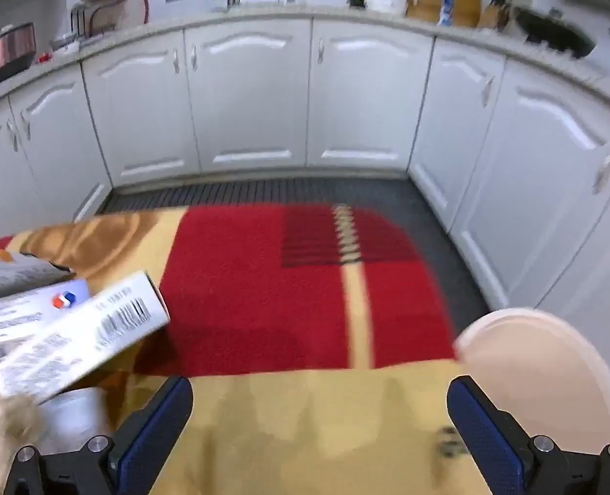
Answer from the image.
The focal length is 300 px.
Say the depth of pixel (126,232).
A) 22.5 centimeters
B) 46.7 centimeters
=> A)
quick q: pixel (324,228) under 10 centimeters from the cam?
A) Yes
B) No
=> B)
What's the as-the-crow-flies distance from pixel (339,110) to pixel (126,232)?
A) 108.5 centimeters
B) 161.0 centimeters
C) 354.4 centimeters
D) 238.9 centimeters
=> A)
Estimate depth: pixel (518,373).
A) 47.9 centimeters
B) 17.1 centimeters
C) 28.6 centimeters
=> C)
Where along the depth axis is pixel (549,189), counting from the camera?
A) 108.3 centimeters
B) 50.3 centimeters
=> B)
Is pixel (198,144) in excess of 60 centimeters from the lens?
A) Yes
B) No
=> A)
